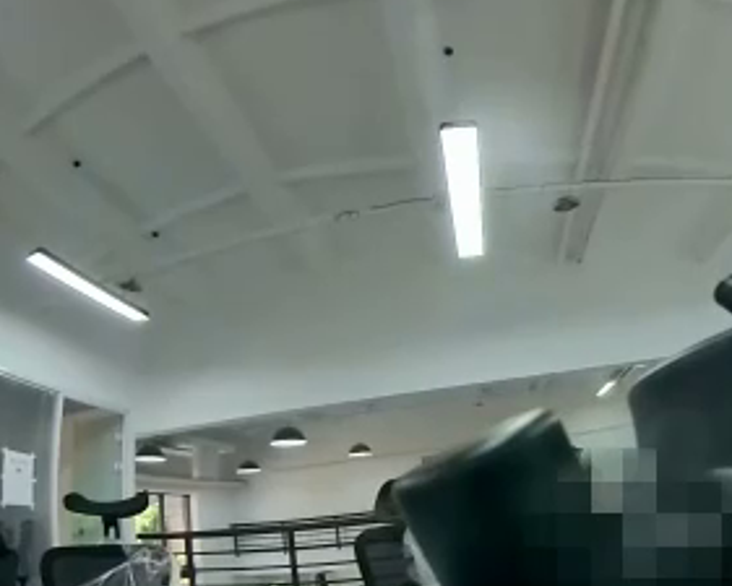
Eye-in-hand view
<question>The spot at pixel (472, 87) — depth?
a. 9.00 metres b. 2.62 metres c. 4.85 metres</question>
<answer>b</answer>
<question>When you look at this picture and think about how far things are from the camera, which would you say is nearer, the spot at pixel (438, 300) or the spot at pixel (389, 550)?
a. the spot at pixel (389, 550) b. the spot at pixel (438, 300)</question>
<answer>a</answer>
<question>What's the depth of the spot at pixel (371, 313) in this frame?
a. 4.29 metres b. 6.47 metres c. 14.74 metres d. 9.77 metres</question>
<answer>a</answer>
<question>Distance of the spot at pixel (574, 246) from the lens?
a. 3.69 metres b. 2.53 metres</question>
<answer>a</answer>
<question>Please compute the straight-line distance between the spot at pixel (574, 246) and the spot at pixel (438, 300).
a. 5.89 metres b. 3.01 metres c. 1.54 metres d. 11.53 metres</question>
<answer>c</answer>
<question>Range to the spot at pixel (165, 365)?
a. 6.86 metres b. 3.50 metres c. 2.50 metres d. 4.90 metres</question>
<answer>d</answer>
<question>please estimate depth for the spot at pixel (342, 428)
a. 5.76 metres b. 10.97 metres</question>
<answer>a</answer>
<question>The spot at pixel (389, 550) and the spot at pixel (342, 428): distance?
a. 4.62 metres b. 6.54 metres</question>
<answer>a</answer>
